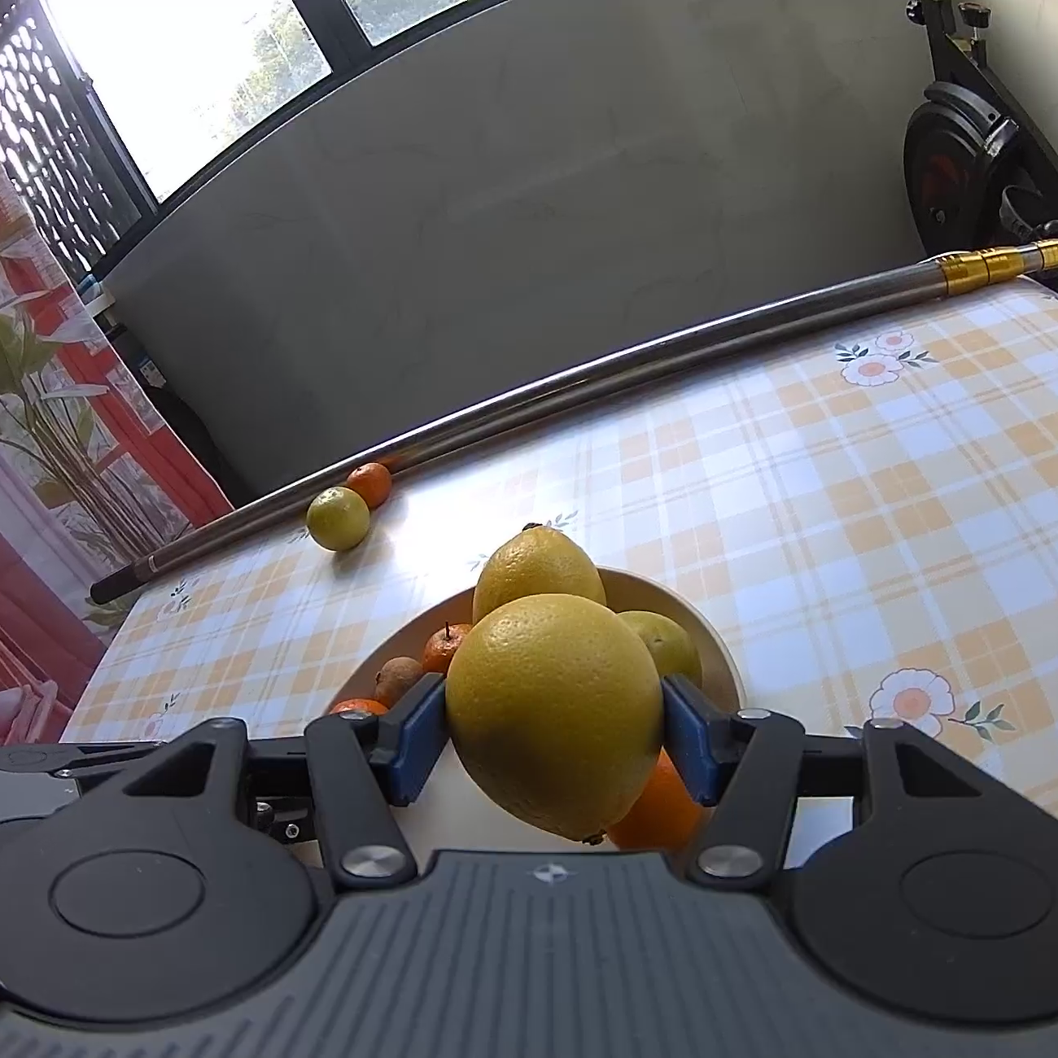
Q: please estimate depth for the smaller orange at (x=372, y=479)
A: 457 millimetres
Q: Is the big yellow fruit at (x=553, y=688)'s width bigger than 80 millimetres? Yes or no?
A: no
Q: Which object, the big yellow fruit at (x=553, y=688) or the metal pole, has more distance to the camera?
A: the metal pole
